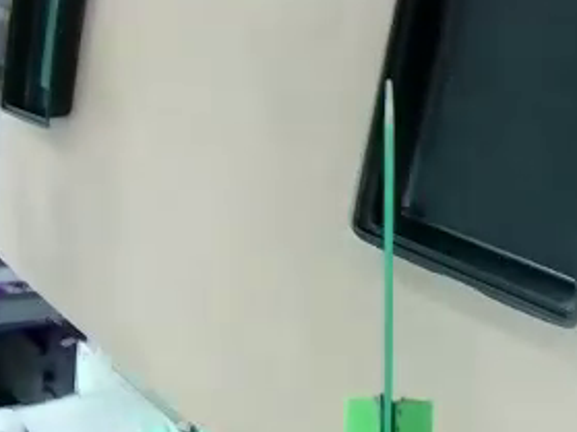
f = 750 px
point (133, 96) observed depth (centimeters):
60.8
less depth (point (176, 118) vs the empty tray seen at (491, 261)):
empty tray seen at (491, 261)
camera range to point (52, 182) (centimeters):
72.9
